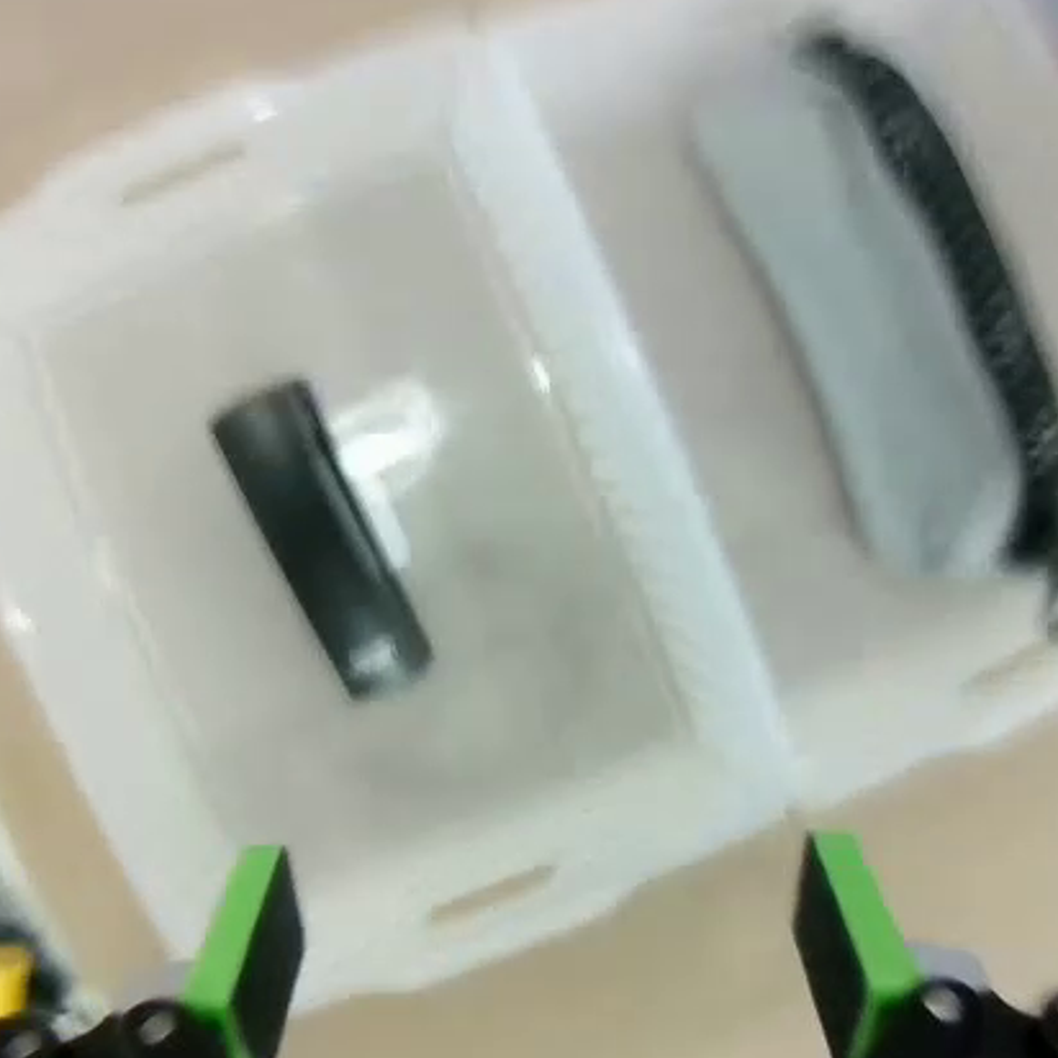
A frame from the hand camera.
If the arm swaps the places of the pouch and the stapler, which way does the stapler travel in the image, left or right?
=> right
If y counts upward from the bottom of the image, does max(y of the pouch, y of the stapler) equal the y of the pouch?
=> yes
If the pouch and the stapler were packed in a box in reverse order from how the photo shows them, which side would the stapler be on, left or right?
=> right
